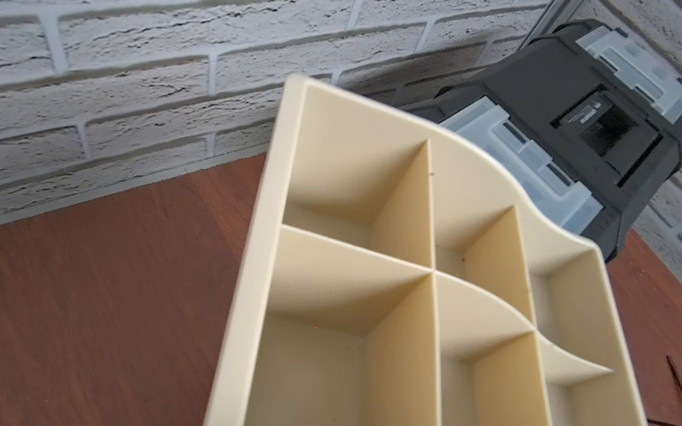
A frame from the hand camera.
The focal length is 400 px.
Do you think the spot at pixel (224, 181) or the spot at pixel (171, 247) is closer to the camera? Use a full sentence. The nearer to the camera, of the spot at pixel (224, 181) and the spot at pixel (171, 247), is the spot at pixel (171, 247).
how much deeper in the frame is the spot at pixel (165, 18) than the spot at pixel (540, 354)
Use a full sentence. From the viewpoint, the spot at pixel (165, 18) is farther than the spot at pixel (540, 354) by approximately 184 millimeters.
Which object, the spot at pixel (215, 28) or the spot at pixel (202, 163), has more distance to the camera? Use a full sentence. Between the spot at pixel (202, 163) and the spot at pixel (215, 28), the one that lies farther from the camera is the spot at pixel (202, 163).
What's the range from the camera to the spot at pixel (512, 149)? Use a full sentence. From the viewpoint of this photo, the spot at pixel (512, 149) is 349 millimeters away.
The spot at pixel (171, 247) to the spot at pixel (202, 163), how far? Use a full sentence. The segment joining the spot at pixel (171, 247) and the spot at pixel (202, 163) has a length of 123 millimeters.
